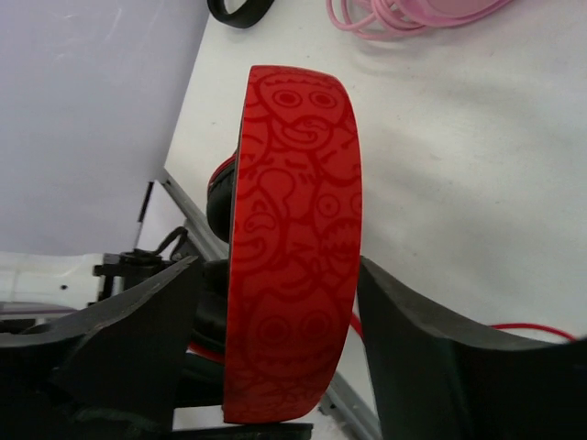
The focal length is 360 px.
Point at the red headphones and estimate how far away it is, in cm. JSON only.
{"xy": [293, 229], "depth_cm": 10.2}
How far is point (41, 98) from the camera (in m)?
0.601
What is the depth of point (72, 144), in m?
0.656
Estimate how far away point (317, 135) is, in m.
0.110
